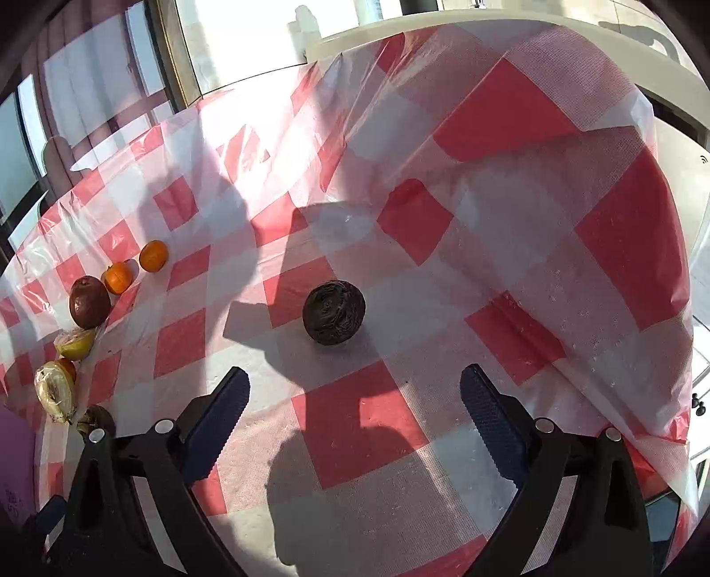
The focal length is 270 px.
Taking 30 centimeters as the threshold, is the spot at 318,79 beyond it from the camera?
No.
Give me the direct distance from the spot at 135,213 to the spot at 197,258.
13.0 centimeters.
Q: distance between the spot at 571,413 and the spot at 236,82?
58.2 centimeters.
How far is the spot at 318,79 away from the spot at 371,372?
26.5 centimeters.
